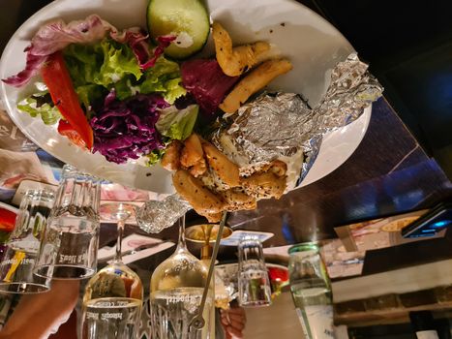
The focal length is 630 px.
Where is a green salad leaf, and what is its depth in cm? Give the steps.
Pixel: (119, 73)
Opposite edges: (66, 62), (184, 88)
Size in pixels = √((184 − 66)² + (88 − 62)²) = 121 px
Physical size ≈ 10.1 cm
Distance = focal length × physical size ÷ size in pixels = 630 × 10.1 ÷ 121 = 52.6 cm
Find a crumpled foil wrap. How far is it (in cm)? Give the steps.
Pixel: (280, 131)
Opposite edges: (136, 218), (371, 75)
Size in pixels = √((371 − 136)² + (218 − 75)²) = 275 px
Physical size ≈ 23.7 cm
Distance = focal length × physical size ÷ size in pixels = 630 × 23.7 ÷ 275 = 54.3 cm
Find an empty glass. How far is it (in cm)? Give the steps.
Pixel: (72, 229)
Opposite edges: (62, 278), (81, 172)
Size in pixels = √((81 − 62)² + (278 − 172)²) = 108 px
Physical size ≈ 10.7 cm
Distance = focal length × physical size ÷ size in pixels = 630 × 10.7 ÷ 108 = 62.4 cm
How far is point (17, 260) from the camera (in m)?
0.68
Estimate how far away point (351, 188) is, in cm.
75.9
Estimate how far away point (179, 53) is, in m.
0.53
